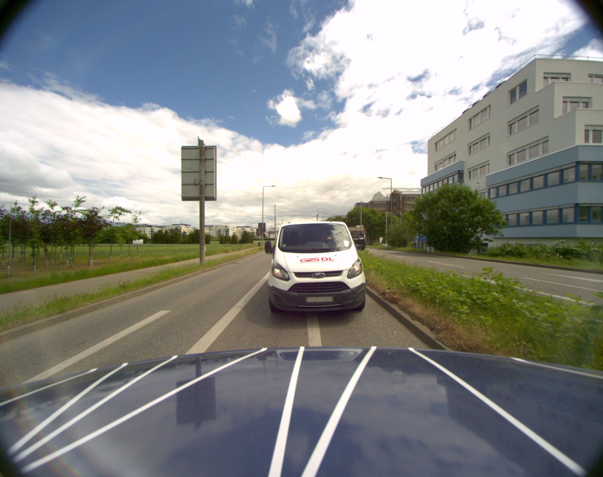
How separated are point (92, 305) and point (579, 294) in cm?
1295

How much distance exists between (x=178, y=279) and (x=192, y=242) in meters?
69.0

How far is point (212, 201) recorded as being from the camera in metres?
13.4

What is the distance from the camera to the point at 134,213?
1966cm

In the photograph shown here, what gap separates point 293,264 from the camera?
4005 millimetres

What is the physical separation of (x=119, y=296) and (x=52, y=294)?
20.2ft

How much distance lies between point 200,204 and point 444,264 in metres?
15.1

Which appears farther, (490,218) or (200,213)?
(490,218)

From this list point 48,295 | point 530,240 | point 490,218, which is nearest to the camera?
point 48,295

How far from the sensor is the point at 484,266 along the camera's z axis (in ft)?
38.1

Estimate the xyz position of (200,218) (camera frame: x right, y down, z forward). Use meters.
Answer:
(-6.21, -1.39, 12.93)

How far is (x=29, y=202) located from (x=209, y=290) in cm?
2564

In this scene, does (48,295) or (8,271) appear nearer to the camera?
(48,295)

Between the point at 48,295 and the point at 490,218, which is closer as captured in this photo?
the point at 48,295

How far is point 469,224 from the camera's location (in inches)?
706

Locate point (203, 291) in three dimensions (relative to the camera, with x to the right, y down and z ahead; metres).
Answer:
(-3.31, 1.68, 7.09)

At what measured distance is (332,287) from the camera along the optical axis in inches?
142

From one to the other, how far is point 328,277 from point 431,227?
61.6 ft

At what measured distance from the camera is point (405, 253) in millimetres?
21733

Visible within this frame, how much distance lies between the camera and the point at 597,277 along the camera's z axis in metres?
8.14

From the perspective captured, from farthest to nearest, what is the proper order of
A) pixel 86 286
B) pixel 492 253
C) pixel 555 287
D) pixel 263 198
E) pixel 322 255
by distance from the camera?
pixel 263 198 → pixel 492 253 → pixel 86 286 → pixel 555 287 → pixel 322 255

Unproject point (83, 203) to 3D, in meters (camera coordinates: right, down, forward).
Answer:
(-20.95, -3.54, 20.24)

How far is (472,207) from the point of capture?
52.2ft
